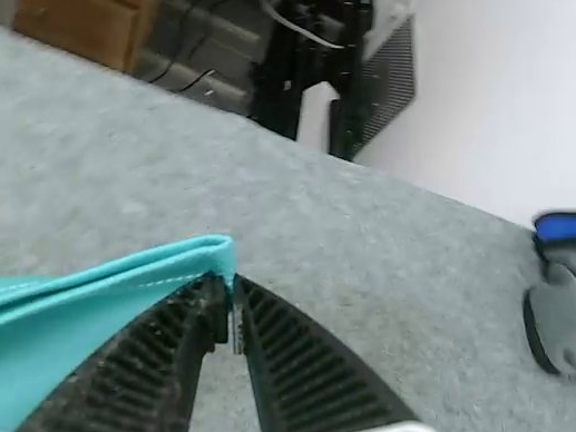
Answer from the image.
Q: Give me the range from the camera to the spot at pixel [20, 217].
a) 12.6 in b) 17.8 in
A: a
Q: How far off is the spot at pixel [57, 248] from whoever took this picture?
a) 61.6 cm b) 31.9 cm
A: b
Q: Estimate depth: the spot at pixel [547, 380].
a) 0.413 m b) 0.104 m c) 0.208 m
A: a
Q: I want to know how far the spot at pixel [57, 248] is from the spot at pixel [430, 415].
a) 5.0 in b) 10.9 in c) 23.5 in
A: b
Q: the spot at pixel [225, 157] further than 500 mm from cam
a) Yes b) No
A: b
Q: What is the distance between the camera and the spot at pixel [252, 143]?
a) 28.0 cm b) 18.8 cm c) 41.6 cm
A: c
